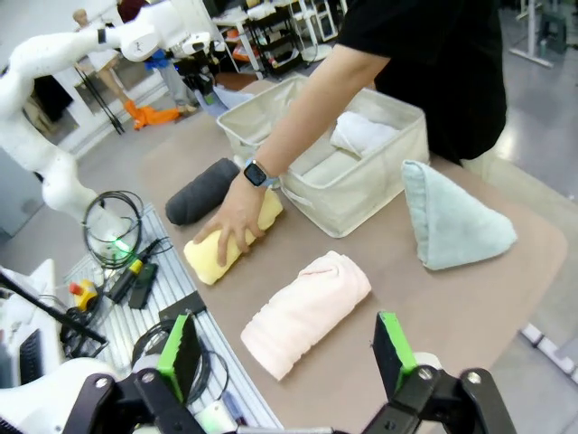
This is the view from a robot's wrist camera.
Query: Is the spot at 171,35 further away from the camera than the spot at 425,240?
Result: yes
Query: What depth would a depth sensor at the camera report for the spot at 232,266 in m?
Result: 0.673 m
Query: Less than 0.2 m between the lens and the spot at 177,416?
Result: yes
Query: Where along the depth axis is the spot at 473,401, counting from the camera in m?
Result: 0.078 m
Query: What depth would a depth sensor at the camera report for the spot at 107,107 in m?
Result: 3.628 m
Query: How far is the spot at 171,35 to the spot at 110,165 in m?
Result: 3.011 m
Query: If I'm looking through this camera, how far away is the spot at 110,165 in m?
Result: 3.203 m
